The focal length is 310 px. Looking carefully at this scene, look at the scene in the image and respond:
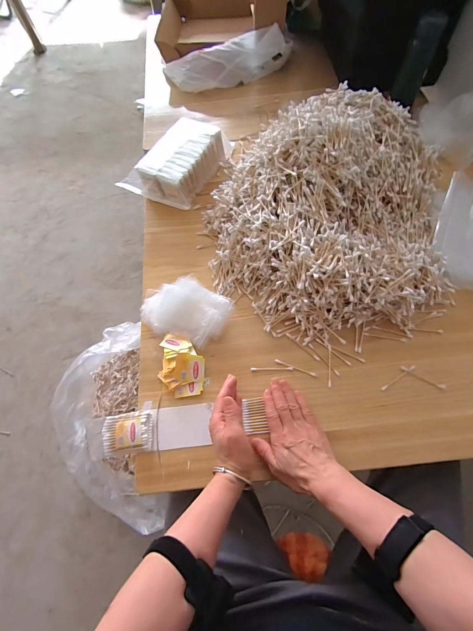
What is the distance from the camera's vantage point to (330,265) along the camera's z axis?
1.565 feet

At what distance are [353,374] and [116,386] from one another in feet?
2.174

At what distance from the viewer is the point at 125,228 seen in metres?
1.217

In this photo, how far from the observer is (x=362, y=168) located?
1.771 ft

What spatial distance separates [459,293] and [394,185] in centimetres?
23.1

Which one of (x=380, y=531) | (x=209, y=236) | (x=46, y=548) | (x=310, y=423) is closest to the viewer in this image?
(x=380, y=531)

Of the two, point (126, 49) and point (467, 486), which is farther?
point (126, 49)

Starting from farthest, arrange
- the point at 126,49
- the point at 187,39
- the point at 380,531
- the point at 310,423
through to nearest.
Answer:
the point at 126,49, the point at 187,39, the point at 310,423, the point at 380,531

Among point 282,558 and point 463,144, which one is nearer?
point 282,558

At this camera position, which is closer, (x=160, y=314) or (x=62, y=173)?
(x=160, y=314)

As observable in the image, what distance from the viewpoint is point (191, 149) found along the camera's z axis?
0.635 metres

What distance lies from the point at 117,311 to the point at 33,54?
1996 millimetres

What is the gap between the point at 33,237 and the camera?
1.342m

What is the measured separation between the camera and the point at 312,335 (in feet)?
1.686

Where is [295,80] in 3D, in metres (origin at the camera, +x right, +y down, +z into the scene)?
(0.166, -0.666, 0.865)

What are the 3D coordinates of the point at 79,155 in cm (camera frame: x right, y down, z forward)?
(-75.7, -76.8, 147.3)

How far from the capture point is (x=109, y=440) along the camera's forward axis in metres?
0.465

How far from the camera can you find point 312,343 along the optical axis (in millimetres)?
515

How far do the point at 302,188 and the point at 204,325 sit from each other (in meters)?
0.297

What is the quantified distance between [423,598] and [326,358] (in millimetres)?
291

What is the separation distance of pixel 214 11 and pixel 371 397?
4.231 ft

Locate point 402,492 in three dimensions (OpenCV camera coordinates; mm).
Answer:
(242, 258, 446)

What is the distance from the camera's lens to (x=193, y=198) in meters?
0.669
